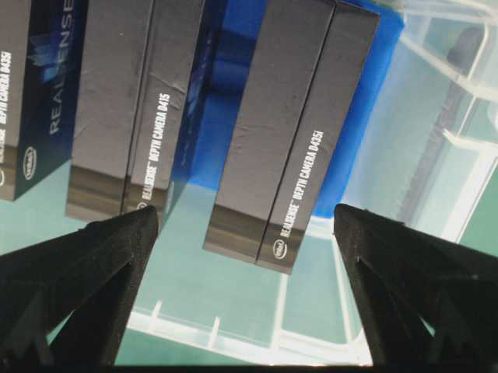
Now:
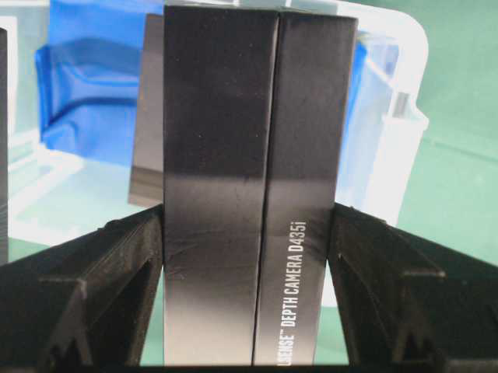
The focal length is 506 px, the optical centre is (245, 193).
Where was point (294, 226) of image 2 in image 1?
moved
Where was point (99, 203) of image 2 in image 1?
[33, 200]
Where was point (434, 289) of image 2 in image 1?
on the gripper
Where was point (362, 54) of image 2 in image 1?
[397, 26]
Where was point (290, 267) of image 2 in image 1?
moved
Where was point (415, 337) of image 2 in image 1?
on the gripper
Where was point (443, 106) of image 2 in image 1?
hidden
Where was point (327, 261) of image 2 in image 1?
moved
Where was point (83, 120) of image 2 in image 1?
hidden
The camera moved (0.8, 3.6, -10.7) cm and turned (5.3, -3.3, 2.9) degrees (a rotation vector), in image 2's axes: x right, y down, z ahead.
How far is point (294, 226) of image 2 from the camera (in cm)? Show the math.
Same point in image 1: it moved, so can't triangulate
Estimated depth ~ 14.6 cm
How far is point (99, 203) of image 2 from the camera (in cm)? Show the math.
Same point in image 1: (33, 200)
Lens distortion: small
Corrected for the turn = (33, 200) rotated by (-5.3, 3.3, -2.9) degrees = (67, 256)
Parallax in y = 256 - 203 = 53 px
Pixels from centre = 256 - 193 = 63 px
Depth = (focal length * move down - pixels from centre * move ahead) / parallax = (506 * 3.6 - 63 * (-10.7)) / 53 = (1821.6 - (-674.1)) / 53 = 2495.7 / 53 = 47.1 cm
